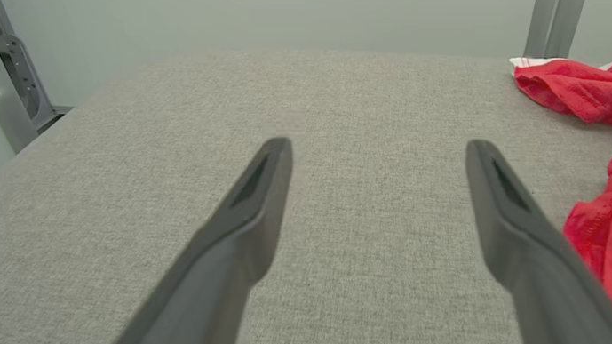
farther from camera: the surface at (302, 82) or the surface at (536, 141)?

the surface at (302, 82)

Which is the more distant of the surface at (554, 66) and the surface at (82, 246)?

the surface at (554, 66)

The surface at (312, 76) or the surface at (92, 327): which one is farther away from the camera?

the surface at (312, 76)

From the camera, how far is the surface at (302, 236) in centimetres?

25.1 centimeters

